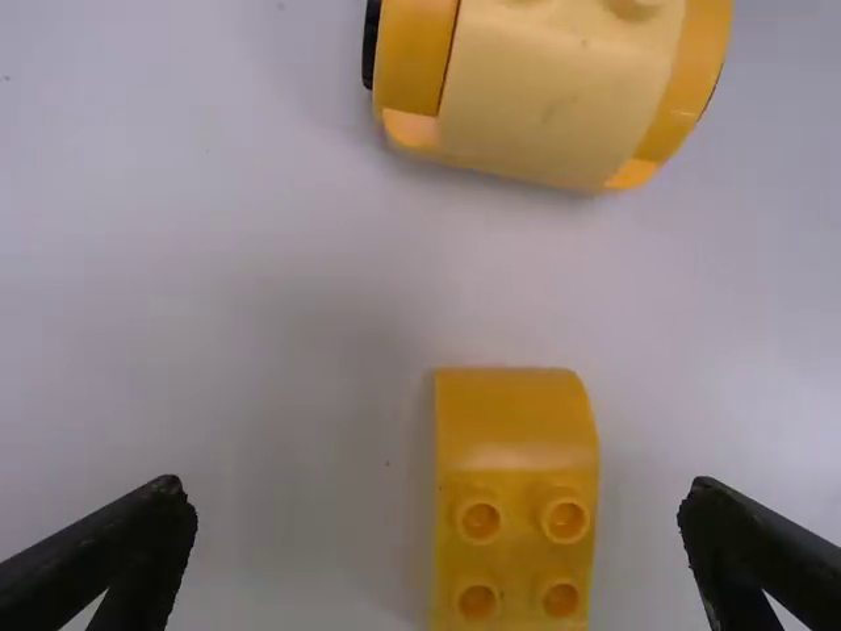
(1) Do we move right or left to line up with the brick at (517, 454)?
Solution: right
